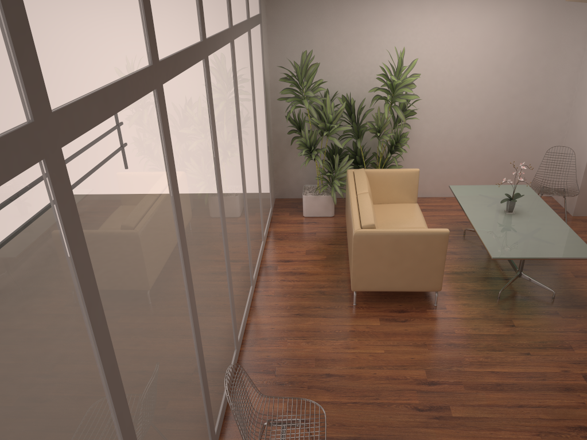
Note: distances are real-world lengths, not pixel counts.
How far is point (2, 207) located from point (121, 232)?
70 centimetres

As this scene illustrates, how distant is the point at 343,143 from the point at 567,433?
13.7ft

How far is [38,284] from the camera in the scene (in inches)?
52.1

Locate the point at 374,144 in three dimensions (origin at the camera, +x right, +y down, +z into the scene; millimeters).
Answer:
(1123, -1042, 7174)

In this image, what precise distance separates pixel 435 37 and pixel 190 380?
5.49m

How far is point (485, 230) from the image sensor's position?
5072mm

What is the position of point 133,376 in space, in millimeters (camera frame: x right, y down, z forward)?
(-630, 615, 1938)

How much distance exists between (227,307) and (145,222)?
182cm

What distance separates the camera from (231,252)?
4023mm

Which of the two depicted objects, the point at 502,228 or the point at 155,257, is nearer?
the point at 155,257

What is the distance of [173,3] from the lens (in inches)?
103

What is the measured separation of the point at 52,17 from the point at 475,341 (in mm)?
4003

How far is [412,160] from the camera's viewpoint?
7.23 meters

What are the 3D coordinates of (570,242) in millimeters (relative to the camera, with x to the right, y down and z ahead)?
(2602, 218, 4778)

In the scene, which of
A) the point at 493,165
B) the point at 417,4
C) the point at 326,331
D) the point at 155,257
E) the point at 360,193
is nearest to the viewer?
the point at 155,257

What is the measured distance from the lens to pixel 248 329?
15.1ft

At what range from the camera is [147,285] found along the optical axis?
2130 mm

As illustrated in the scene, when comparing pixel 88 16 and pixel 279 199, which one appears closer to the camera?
pixel 88 16

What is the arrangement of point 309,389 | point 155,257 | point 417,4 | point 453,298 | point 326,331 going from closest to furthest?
1. point 155,257
2. point 309,389
3. point 326,331
4. point 453,298
5. point 417,4

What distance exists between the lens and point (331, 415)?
11.8 feet

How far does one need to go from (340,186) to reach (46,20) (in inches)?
221

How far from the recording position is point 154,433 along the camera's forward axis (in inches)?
84.6

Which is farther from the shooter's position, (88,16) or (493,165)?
(493,165)
